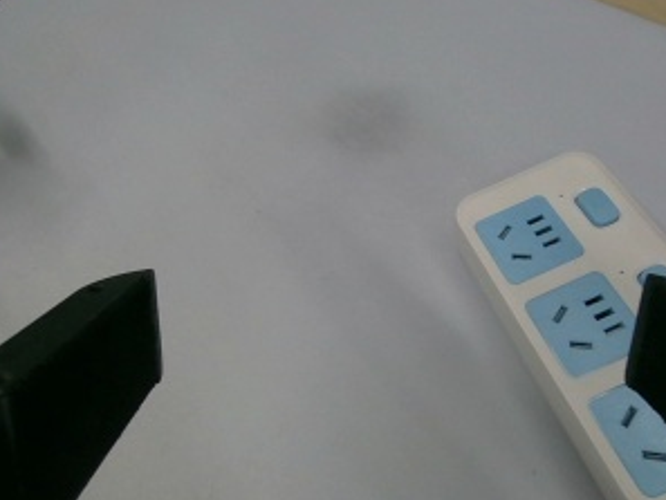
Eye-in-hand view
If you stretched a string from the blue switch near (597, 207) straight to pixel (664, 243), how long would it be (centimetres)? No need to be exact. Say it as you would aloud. three centimetres
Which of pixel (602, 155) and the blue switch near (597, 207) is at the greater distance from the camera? pixel (602, 155)
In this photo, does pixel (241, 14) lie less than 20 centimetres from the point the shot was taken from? no
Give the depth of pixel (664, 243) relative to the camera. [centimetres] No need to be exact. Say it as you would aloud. nineteen centimetres
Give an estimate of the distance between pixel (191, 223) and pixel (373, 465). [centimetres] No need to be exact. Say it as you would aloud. seventeen centimetres
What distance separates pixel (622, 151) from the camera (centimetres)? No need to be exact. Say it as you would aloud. twenty-five centimetres
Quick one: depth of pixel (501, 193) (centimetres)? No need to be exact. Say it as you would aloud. twenty-two centimetres
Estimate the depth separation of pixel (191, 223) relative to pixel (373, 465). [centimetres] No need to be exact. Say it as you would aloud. nine centimetres
